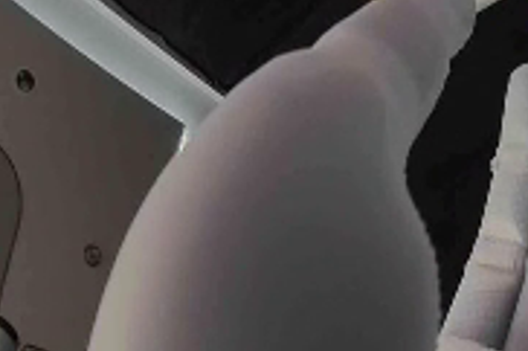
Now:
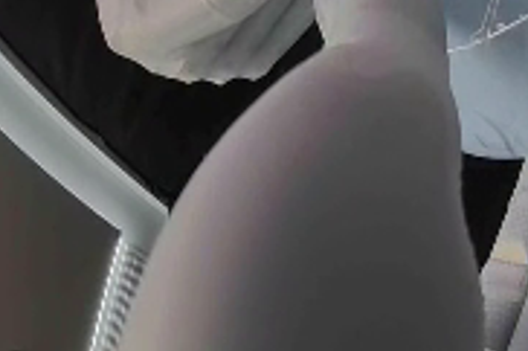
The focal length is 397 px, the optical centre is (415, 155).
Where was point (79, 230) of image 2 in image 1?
[142, 126]
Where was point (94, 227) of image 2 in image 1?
[158, 122]
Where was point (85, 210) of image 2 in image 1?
[149, 106]
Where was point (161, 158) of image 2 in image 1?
[222, 50]
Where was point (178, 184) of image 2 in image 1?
[235, 77]
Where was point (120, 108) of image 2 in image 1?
[180, 5]
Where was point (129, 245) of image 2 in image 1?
[191, 136]
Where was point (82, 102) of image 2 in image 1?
[141, 4]
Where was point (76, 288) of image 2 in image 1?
[143, 181]
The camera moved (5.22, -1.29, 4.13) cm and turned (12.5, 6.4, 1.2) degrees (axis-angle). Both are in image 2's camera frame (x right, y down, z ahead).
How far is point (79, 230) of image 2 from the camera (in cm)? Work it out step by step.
Match in image 1: (142, 126)
Lens distortion: too large to triangulate
Depth by eye ≈ 118.8 cm
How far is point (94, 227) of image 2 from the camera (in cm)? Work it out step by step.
Match in image 1: (158, 122)
Lens distortion: too large to triangulate
Depth by eye ≈ 125.0 cm
